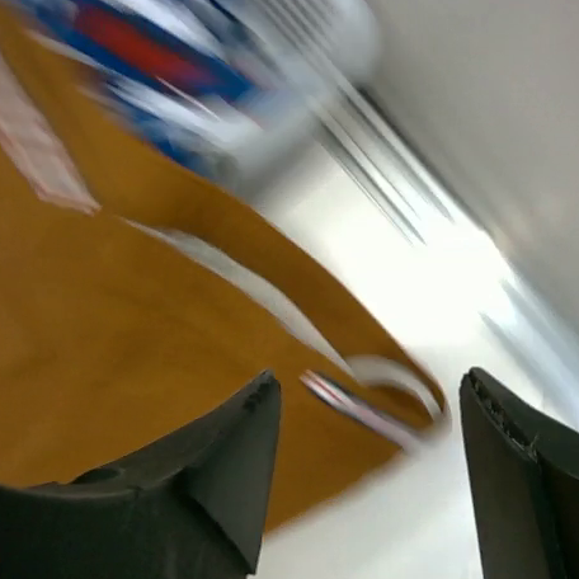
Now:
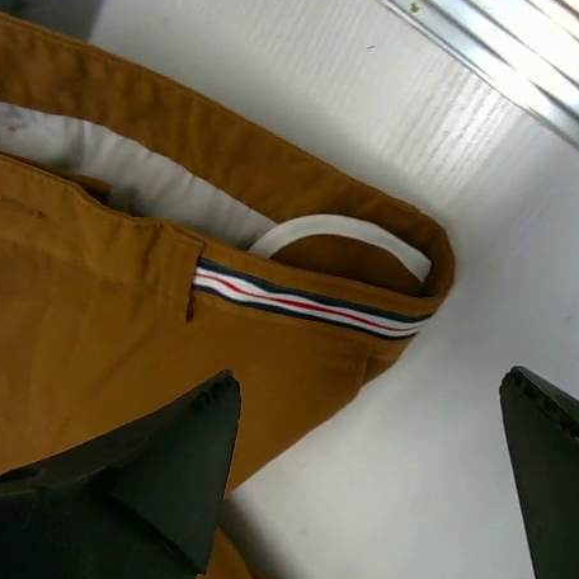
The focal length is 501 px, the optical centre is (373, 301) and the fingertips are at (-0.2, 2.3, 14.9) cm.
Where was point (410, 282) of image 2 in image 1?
[425, 415]
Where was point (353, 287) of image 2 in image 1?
[387, 403]
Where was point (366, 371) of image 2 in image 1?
[375, 464]
